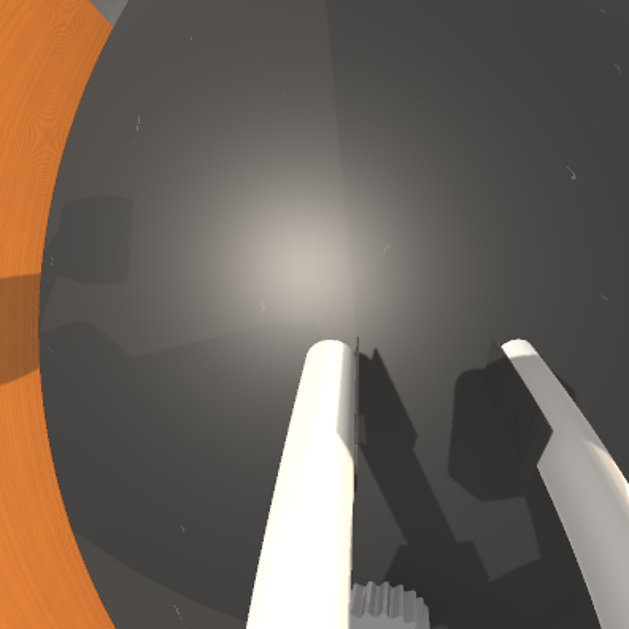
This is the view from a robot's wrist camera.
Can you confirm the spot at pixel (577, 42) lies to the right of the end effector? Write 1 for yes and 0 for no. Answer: 1
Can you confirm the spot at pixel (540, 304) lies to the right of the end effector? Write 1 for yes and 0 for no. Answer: 1
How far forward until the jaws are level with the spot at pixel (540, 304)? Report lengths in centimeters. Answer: 1.1 centimeters
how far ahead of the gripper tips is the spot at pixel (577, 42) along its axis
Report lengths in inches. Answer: 2.8 inches
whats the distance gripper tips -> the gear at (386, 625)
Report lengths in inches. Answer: 3.4 inches
